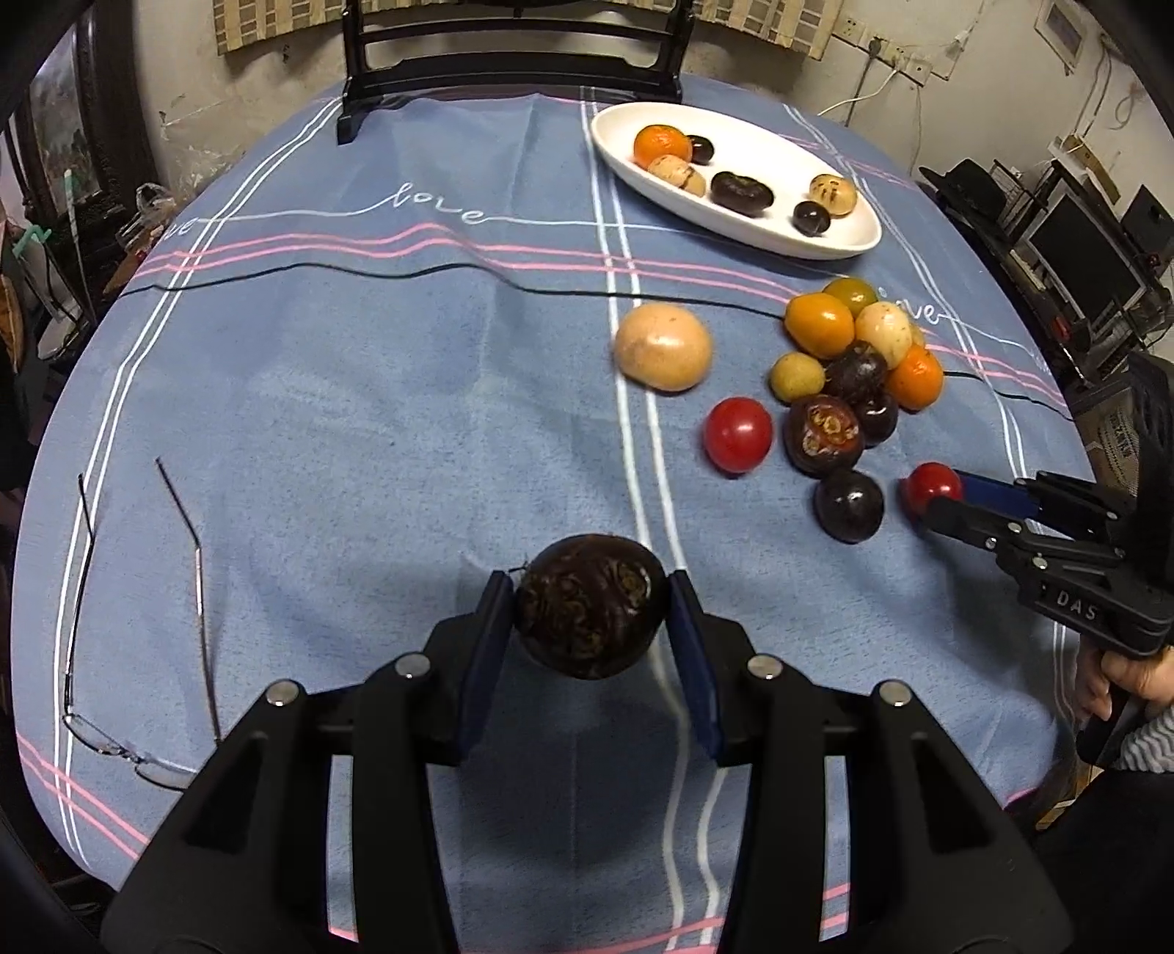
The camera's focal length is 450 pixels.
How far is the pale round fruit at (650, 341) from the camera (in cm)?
20.2
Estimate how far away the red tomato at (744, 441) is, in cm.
18.5
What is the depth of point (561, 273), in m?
0.234
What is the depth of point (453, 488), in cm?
16.9
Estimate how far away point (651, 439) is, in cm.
19.5
